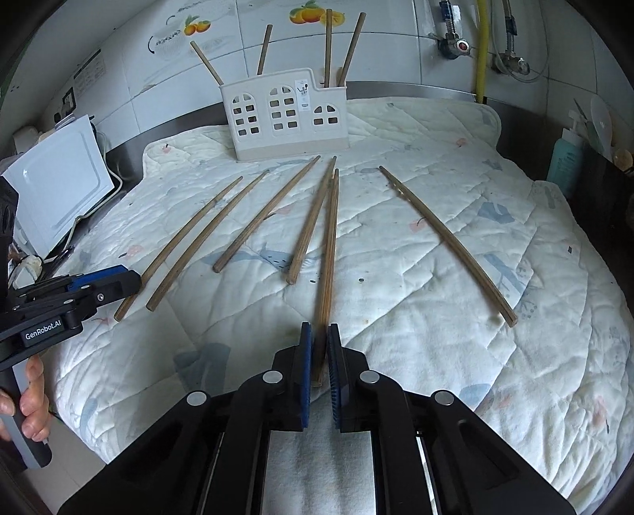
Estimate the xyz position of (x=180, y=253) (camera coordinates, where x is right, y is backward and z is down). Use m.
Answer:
(-0.126, -0.202, -0.015)

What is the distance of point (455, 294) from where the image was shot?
135 mm

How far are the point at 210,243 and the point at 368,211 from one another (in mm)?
146

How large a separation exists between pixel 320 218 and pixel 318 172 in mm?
111

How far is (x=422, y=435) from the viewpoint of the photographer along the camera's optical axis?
0.183ft

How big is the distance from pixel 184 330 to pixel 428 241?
18.7 cm

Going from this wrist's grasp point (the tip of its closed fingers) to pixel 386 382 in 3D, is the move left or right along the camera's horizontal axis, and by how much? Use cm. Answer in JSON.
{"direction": "right", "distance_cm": 2.1}

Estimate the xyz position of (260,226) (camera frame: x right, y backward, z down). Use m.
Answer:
(-0.050, -0.215, -0.040)

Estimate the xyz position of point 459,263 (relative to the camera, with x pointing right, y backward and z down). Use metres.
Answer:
(0.102, -0.153, -0.004)

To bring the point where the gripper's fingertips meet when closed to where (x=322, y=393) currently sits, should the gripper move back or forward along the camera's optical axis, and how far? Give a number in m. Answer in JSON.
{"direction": "back", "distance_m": 0.023}

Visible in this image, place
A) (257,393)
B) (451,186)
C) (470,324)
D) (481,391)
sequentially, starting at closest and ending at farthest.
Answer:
(257,393)
(481,391)
(470,324)
(451,186)

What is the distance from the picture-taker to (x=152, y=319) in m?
0.150

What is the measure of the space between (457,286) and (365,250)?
0.070 m

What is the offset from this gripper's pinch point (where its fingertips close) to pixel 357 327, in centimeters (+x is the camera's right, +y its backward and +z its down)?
(2.2, -0.2, -0.5)

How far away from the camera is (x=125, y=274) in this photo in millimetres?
144

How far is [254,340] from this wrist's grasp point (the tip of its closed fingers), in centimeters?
3.6

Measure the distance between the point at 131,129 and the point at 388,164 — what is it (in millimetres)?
644

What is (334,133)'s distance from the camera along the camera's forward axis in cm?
33.7

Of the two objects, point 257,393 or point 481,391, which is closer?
point 257,393

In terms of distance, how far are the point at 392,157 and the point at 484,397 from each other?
0.323 metres

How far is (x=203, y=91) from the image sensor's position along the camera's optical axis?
0.376 m

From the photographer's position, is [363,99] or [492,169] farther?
[363,99]

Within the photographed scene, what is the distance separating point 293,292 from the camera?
0.154 meters

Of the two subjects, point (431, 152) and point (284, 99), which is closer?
point (284, 99)

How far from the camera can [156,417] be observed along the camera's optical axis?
0.315 feet

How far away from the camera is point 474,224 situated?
0.183 m

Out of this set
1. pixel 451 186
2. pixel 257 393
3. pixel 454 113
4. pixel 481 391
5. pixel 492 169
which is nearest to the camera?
pixel 257 393
